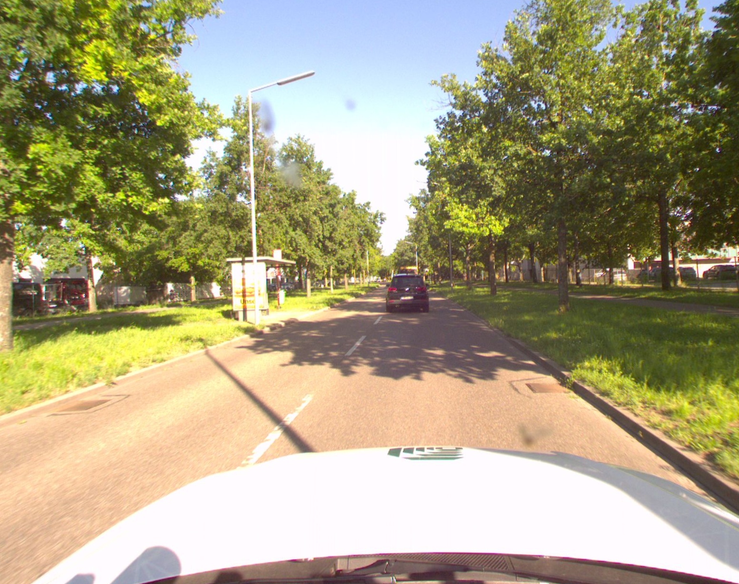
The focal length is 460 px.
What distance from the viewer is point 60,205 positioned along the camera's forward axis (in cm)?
1032

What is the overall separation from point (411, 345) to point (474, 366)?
2.71 meters

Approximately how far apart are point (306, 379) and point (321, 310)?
17.2 meters

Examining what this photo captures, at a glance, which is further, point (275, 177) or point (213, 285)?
point (213, 285)

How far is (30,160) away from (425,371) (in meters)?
8.51

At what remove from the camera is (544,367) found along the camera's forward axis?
741cm

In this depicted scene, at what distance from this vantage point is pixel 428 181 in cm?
2918

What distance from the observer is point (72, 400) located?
7145 mm

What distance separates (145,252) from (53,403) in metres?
35.2

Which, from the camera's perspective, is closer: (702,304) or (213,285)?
(702,304)

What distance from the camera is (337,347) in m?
10.8

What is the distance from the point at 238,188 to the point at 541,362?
66.4ft

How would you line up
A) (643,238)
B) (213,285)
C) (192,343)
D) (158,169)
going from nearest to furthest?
(158,169)
(192,343)
(643,238)
(213,285)

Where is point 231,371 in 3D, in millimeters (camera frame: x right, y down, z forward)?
(-2403, 1387, 8618)

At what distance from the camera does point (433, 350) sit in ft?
31.2

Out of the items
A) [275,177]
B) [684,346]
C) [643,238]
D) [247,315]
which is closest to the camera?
[684,346]

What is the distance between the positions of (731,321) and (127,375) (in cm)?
1261

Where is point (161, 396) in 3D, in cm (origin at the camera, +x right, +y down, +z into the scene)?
(-294, 146, 706)

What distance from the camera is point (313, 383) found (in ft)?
22.9

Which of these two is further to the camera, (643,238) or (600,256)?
(600,256)

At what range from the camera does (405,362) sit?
8.28 metres

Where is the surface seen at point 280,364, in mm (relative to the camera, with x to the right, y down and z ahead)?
(-1599, 1318, 8854)

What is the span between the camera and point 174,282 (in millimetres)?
44769
